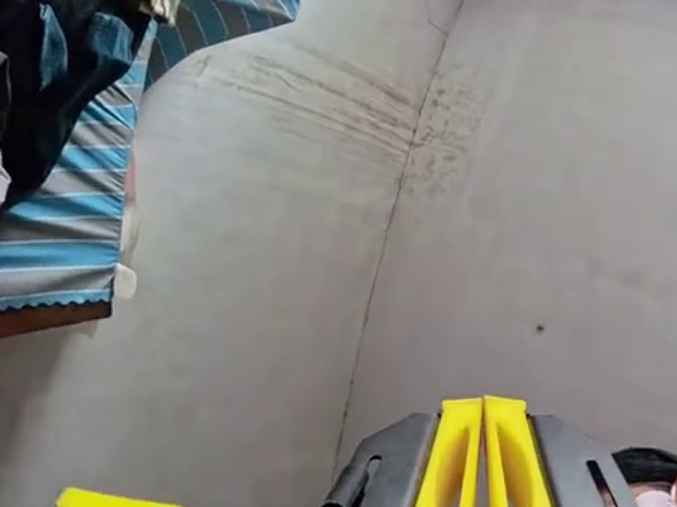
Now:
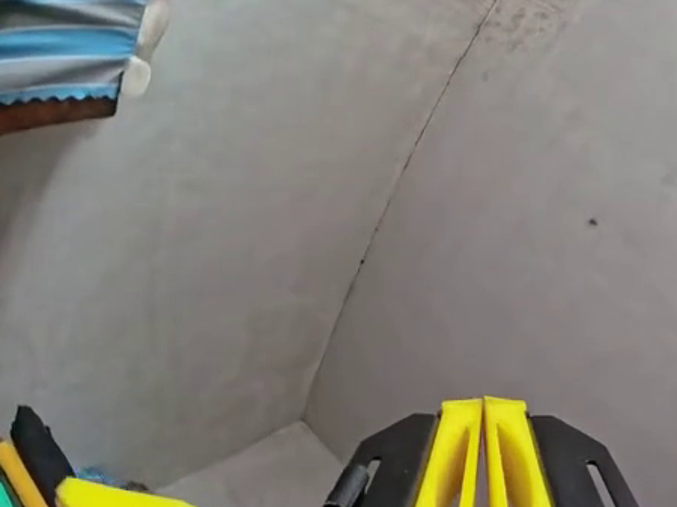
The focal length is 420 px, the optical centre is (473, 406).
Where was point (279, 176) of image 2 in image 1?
[256, 350]
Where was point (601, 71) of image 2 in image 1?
[510, 193]
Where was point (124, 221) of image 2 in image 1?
[126, 407]
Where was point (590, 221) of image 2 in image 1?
[537, 328]
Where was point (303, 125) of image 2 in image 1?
[268, 301]
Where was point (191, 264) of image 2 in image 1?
[191, 439]
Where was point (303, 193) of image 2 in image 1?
[280, 361]
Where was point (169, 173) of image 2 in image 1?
[159, 360]
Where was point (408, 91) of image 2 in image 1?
[353, 253]
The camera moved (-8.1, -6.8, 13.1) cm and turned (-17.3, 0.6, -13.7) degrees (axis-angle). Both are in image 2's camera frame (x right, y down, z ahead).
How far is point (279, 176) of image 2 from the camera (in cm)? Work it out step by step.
Match in image 1: (256, 350)
Lens distortion: too large to triangulate
Depth ≈ 165.5 cm
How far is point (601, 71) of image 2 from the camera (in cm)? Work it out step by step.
Match in image 1: (510, 193)
Lens distortion: too large to triangulate
Depth ≈ 152.6 cm
